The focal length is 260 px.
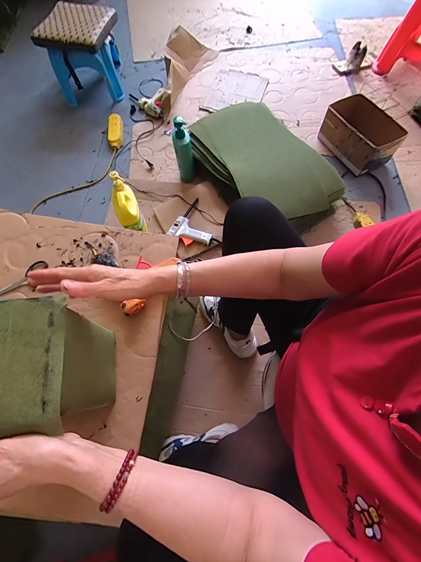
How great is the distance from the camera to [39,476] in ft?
0.81

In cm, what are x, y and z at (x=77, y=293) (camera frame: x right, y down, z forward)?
(-16.1, 1.5, 31.3)

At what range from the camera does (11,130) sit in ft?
3.82

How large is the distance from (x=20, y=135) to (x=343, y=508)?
160.3cm

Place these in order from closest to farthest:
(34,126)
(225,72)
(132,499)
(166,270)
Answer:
(132,499)
(166,270)
(34,126)
(225,72)

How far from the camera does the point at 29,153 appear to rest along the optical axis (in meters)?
1.15

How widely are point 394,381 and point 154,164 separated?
1157 mm

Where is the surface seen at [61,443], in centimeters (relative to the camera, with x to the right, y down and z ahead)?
(-15.5, 16.9, 26.8)

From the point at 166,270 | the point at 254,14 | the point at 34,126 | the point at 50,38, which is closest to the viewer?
the point at 166,270

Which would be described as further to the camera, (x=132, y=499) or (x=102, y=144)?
(x=102, y=144)

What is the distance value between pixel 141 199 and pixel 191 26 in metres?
1.17

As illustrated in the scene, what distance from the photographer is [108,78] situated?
1.21 m

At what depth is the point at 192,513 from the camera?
0.893ft

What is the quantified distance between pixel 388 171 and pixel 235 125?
0.68m

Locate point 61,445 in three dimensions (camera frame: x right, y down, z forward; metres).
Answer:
(-0.154, 0.169, 0.266)

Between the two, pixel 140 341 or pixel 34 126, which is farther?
pixel 34 126

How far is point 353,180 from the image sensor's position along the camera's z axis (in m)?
1.07

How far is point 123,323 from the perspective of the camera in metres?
0.55

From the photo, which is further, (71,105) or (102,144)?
(71,105)

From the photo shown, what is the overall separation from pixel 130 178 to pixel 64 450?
1.07 metres

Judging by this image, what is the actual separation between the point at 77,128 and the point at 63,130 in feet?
0.21

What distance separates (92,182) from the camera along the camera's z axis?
109.7 cm

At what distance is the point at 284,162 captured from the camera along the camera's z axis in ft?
2.90
